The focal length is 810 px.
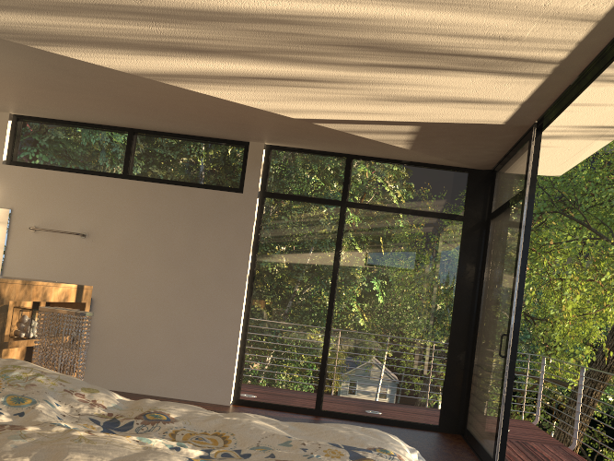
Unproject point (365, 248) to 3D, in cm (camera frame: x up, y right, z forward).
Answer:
(-17, 56, 767)

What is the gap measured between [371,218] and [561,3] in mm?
4365

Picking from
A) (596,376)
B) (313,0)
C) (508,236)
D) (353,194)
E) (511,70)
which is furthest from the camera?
(596,376)

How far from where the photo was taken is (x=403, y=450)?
2.85m

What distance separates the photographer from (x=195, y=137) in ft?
25.8

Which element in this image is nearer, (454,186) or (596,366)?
(454,186)

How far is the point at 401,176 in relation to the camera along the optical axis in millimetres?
7716

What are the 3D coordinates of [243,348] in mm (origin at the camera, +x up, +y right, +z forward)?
(-1118, -599, 7658)

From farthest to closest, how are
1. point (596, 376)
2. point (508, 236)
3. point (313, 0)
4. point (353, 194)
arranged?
point (596, 376), point (353, 194), point (508, 236), point (313, 0)

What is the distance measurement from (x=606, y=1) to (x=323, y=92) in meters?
1.79

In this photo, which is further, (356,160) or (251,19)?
(356,160)

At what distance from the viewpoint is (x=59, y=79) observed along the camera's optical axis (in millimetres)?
4947

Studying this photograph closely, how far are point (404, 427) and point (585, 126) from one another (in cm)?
323

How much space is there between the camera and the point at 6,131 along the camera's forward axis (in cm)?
792

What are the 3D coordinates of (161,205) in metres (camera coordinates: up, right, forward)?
(0.23, -1.37, 7.74)

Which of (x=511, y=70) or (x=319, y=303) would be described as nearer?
(x=511, y=70)

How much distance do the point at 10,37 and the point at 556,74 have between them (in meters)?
2.82

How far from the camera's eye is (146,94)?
5.13 m

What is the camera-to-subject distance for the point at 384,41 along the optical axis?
3882 mm

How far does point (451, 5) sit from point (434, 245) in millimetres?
4362

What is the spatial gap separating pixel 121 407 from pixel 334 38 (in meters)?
1.95

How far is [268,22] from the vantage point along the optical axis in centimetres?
361

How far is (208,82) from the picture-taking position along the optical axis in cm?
452
